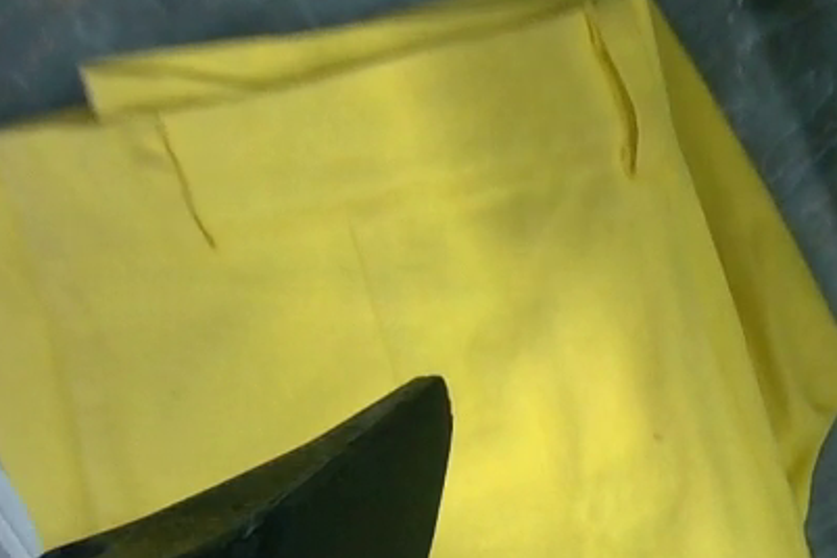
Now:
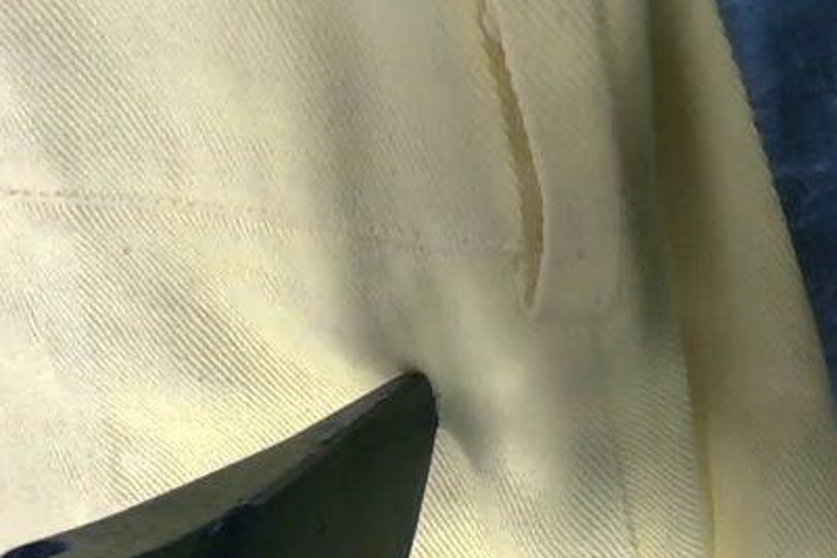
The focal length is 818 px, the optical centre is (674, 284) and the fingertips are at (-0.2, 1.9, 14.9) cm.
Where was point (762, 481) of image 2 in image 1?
[757, 264]
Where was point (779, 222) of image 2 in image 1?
[732, 134]
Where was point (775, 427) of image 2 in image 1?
[755, 235]
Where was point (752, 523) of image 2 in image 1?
[759, 295]
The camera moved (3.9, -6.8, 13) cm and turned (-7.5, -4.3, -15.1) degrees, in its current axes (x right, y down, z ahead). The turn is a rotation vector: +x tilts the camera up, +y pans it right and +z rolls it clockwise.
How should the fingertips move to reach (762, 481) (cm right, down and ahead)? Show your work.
In image 1: (757, 264)
Lens distortion: small
Without the rotation = (757, 264) rotated by (7.5, 4.3, 15.1) degrees = (837, 187)
Shift in y = 187 - 481 = -294 px
Pixels from centre = 187 - 284 = -97 px
Depth = (focal length * move down - pixels from centre * move ahead) / shift = (818 * (-6.8) - (-97) * 13) / (-294) = (-5562.4 - (-1261)) / (-294) = -4301.4 / (-294) = 14.6 cm
Right of the camera = (x - centre x) * depth / focal length = (762 - 674) * 14.6 / 818 = 1.6 cm
Down from the camera = (y - centre y) * depth / focal length = (481 - 284) * 14.6 / 818 = 3.5 cm
From the fingertips = (right, down, depth) - fingertips = (1.6, 3.5, 14.6) - (-0.2, 1.9, 14.9) = (1.8, 1.6, -0.3) cm
Between the fingers? yes
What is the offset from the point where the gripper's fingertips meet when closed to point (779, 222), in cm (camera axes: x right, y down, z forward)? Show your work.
In image 1: (732, 134)
Lens distortion: small
Without the rotation = (732, 134) rotated by (7.5, 4.3, 15.1) degrees = (850, 49)
Shift in y = 49 - 222 = -173 px
Pixels from centre = 49 - 284 = -235 px
Depth = (focal length * move down - pixels from centre * move ahead) / shift = (818 * (-6.8) - (-235) * 13) / (-173) = (-5562.4 - (-3055)) / (-173) = -2507.4 / (-173) = 14.5 cm
Right of the camera = (x - centre x) * depth / focal length = (779 - 674) * 14.5 / 818 = 1.9 cm
Down from the camera = (y - centre y) * depth / focal length = (222 - 284) * 14.5 / 818 = -1.1 cm
From the fingertips = (right, down, depth) - fingertips = (1.9, -1.1, 14.5) - (-0.2, 1.9, 14.9) = (2.1, -3.0, -0.4) cm
Between the fingers? no
